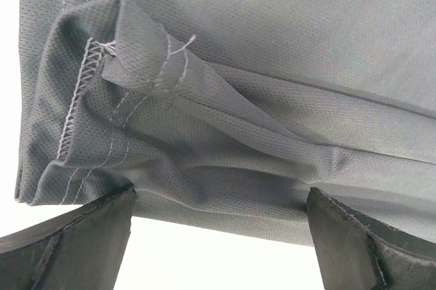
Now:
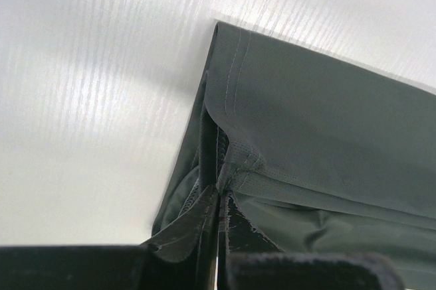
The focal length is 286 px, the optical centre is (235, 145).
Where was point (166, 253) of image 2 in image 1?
on the gripper
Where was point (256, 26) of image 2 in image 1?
out of view
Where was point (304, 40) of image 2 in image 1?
out of view
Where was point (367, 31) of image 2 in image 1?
out of view
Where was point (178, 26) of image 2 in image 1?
out of view
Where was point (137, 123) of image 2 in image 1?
out of view
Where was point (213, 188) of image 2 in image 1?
on the gripper
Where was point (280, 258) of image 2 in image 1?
on the gripper
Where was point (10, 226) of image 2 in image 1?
out of view
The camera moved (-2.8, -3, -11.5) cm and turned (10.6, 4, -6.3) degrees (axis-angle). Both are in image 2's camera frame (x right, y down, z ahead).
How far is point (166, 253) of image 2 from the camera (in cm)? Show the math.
Same point in image 1: it moves with the camera, so can't triangulate
Depth ≈ 6.8 cm
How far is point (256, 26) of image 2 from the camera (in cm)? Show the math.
Same point in image 1: out of view, so can't triangulate
Depth ≈ 18.1 cm
